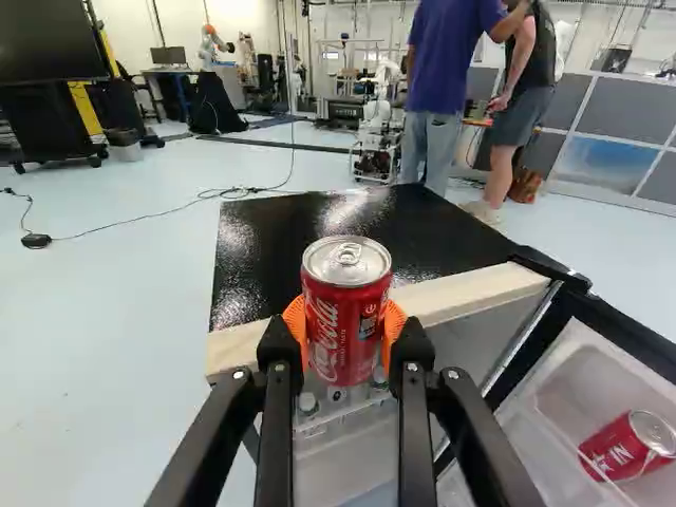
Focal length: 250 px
**Question:** camera to the surface at (108, 476) distance pls
Answer in m. Answer in JSON.
**Answer:** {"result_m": 0.74}

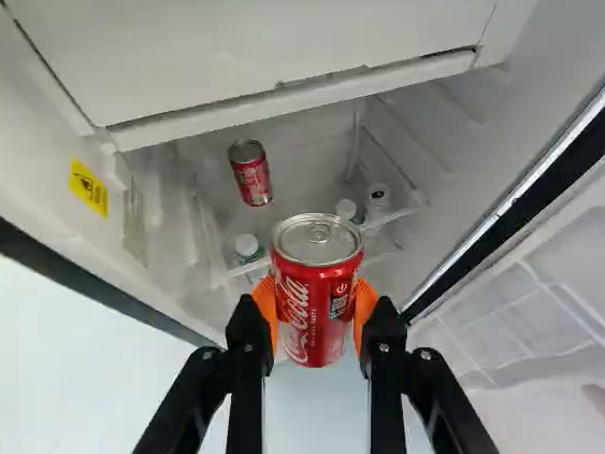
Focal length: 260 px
**Question:** camera to the surface at (489, 36) distance pls
Answer in m. Answer in JSON.
**Answer:** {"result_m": 0.24}

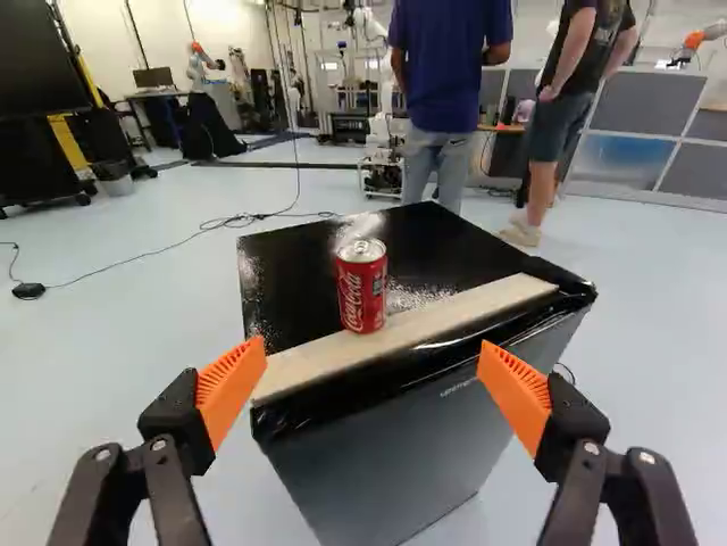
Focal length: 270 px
**Question:** camera to the surface at (138, 272) distance pls
Answer in m. Answer in JSON.
**Answer:** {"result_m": 1.88}

